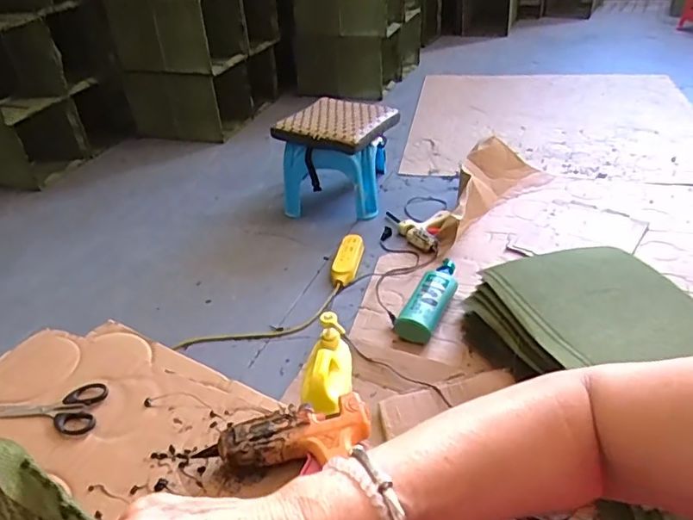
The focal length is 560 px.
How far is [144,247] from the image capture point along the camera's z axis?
5.263 ft

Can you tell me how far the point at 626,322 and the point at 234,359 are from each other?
2.535 ft

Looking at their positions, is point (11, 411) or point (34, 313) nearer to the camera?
point (11, 411)

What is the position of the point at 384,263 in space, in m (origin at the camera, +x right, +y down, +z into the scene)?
(0.101, 0.008, 1.479)

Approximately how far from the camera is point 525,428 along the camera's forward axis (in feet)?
1.084

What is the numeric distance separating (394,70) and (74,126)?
52.14 inches

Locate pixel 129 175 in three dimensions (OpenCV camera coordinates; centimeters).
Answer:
(-76.7, -30.0, 199.1)

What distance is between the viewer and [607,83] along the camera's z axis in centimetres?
235.2

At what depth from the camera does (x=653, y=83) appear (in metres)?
2.318

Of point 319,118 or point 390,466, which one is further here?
point 319,118

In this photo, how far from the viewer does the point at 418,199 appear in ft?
5.672

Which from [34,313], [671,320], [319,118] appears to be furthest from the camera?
[319,118]

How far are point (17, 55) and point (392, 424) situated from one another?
1.657 meters

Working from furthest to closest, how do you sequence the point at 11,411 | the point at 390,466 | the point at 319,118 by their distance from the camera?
1. the point at 319,118
2. the point at 11,411
3. the point at 390,466

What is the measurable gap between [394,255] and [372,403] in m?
0.498

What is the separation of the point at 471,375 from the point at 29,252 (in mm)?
1335

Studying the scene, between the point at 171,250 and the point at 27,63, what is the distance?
2.778ft

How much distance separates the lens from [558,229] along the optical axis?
1.495 meters

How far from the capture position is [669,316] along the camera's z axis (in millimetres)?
1031

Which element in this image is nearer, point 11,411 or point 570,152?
point 11,411

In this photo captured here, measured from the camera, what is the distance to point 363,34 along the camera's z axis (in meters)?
2.395

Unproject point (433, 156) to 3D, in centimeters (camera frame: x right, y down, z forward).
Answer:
(30.0, -35.6, 192.8)

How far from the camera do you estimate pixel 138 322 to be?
136.4cm
